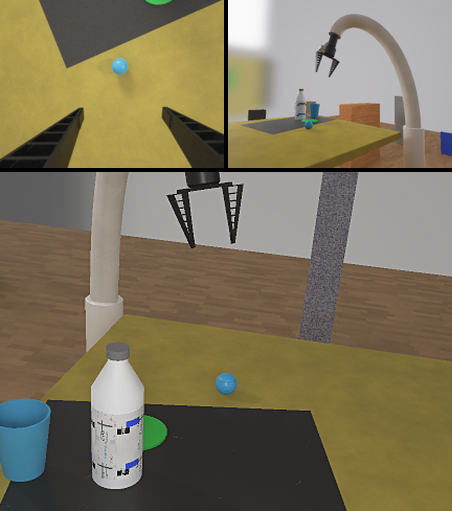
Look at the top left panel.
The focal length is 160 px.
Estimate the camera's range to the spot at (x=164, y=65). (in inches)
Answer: 14.6 inches.
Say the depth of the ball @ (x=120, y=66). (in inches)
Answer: 14.2 inches.
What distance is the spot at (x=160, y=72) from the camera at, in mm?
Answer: 377 millimeters.
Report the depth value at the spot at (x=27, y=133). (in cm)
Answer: 51.6 centimeters.
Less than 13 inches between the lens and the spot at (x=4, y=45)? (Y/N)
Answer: N.
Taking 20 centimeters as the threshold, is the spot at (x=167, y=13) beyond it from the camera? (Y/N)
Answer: Y.
